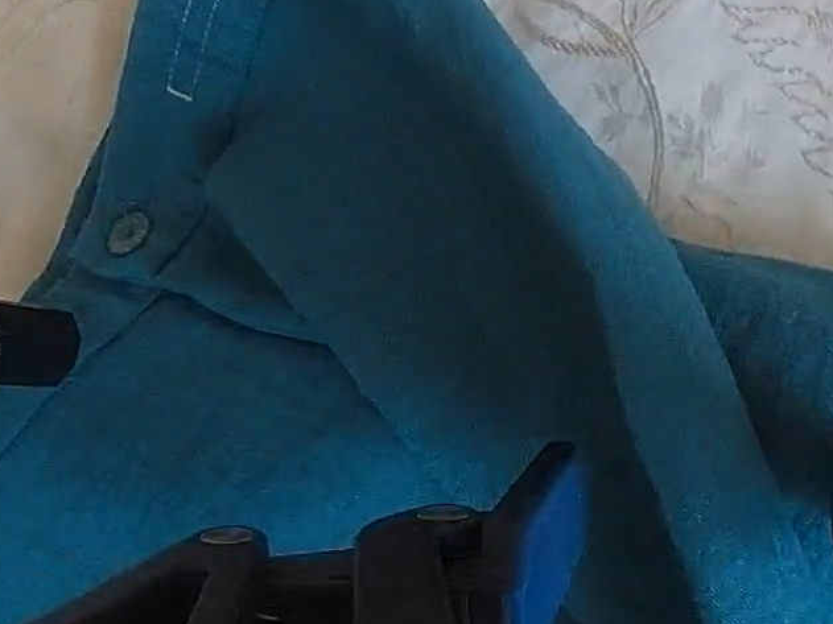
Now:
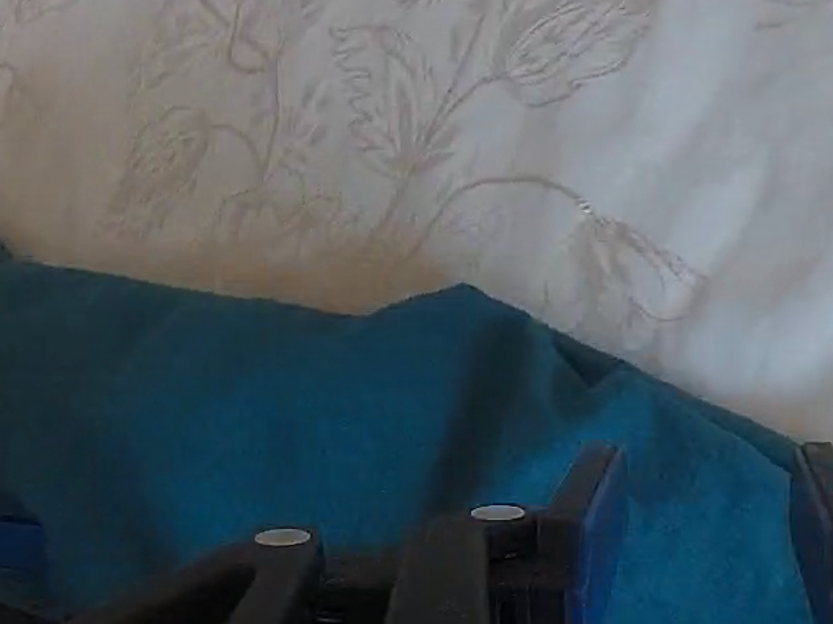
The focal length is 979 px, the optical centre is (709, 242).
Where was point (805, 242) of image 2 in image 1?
out of view
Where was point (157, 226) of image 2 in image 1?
hidden
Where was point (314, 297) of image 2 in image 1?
hidden
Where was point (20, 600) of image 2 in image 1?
out of view
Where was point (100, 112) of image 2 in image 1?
hidden
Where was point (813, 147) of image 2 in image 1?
out of view
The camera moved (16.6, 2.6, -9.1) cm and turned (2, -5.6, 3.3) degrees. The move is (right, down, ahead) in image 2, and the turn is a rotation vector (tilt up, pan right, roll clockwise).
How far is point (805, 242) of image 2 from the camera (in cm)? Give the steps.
In image 1: out of view, so can't triangulate
Depth by eye ≈ 26.0 cm
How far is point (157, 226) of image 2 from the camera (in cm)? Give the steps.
In image 1: hidden, so can't triangulate
Depth by eye ≈ 32.7 cm
